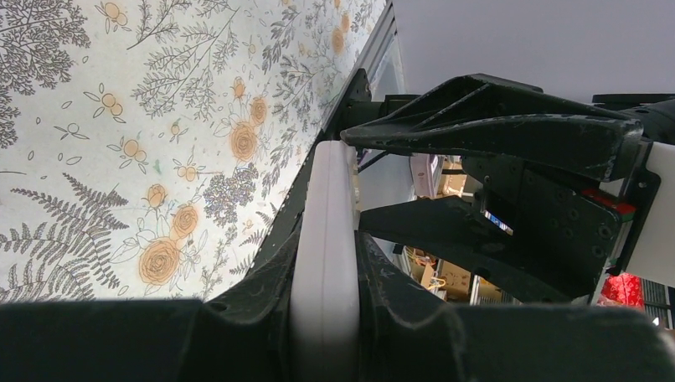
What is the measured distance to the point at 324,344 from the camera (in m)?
0.08

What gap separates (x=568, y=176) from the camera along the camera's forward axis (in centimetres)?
16.3

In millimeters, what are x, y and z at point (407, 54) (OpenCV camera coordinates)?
(160, -312, 826)

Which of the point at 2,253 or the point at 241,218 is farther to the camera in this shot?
the point at 241,218

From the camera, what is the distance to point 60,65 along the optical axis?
8.82 inches

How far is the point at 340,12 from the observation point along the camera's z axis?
1.790ft

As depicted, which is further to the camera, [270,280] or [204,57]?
[204,57]

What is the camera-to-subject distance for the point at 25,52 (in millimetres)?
207

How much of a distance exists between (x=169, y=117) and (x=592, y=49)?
75.7 cm

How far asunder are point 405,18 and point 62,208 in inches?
28.45

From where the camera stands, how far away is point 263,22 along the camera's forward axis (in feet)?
1.28

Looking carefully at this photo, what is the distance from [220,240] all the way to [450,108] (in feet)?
0.90

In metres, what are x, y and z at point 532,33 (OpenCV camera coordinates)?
(0.377, -0.304, 0.692)

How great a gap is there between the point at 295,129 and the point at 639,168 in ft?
1.25

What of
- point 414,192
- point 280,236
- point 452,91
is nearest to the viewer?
point 452,91

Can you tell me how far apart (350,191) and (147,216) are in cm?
22.2

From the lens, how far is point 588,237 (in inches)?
6.05

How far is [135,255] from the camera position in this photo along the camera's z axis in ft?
0.93

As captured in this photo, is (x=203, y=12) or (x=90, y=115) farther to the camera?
(x=203, y=12)

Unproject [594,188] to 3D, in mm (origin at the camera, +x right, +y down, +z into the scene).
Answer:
(110, -1, 153)

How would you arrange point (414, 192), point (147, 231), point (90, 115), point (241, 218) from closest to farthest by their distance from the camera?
point (90, 115)
point (147, 231)
point (241, 218)
point (414, 192)

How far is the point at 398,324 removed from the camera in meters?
0.06
